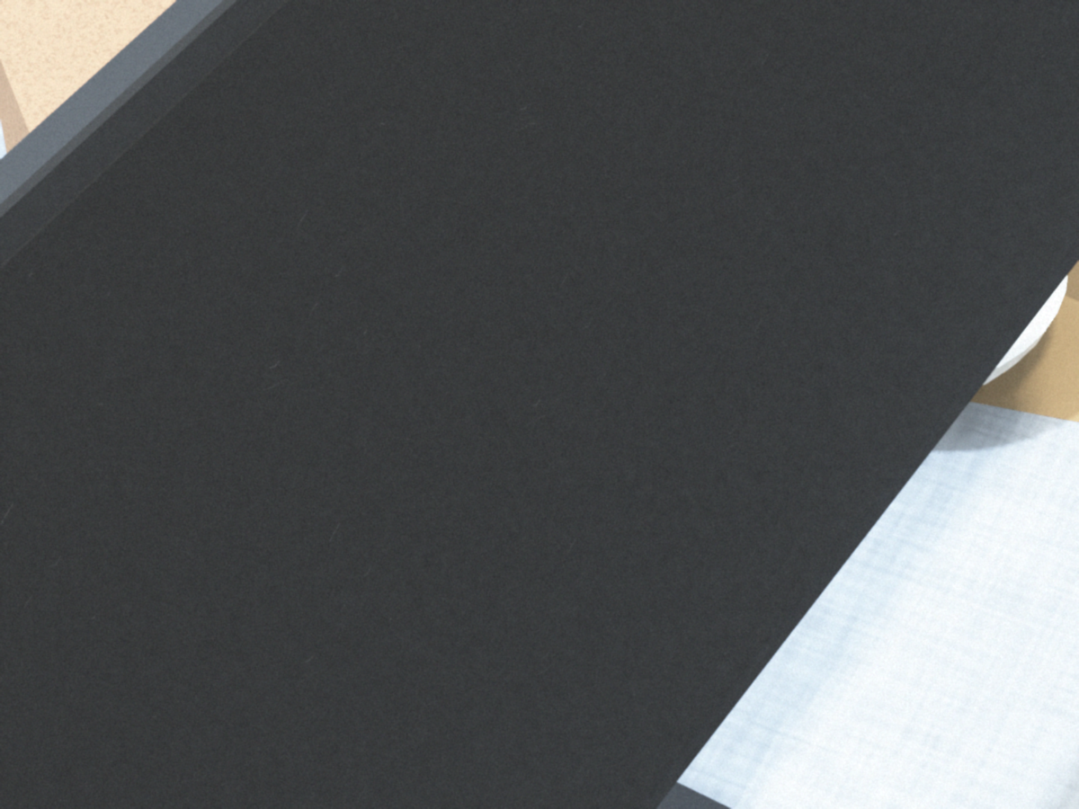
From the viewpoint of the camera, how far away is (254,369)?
0.576 metres

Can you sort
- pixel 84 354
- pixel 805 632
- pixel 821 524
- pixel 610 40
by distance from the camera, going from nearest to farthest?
pixel 84 354 → pixel 610 40 → pixel 821 524 → pixel 805 632

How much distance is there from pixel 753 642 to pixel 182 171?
35.0 cm

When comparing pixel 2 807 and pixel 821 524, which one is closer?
pixel 2 807

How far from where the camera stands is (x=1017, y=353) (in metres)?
1.044

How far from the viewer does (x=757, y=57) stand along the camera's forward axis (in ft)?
2.334

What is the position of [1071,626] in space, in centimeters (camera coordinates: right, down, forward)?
(15.5, 6.5, 100.7)

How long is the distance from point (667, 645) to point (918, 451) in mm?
137

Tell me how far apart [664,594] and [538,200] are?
16.3cm

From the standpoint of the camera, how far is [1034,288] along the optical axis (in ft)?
3.087

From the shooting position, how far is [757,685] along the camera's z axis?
3.263ft

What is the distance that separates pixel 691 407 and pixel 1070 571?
0.978ft

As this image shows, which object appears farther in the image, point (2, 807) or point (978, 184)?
point (978, 184)

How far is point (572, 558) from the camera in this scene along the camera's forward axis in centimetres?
72.9

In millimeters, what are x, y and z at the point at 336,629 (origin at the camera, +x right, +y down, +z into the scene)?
(-38, 42, 643)

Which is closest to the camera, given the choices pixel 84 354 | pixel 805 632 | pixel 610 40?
pixel 84 354

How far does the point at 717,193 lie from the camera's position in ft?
2.365

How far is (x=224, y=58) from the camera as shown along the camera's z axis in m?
0.530

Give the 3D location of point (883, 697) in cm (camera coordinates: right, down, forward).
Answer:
(9.9, 8.4, 99.0)

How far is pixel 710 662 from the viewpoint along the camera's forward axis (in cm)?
83.0

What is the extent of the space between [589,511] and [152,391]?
193 mm

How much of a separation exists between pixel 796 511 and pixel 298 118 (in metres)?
0.311

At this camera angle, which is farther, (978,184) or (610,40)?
(978,184)
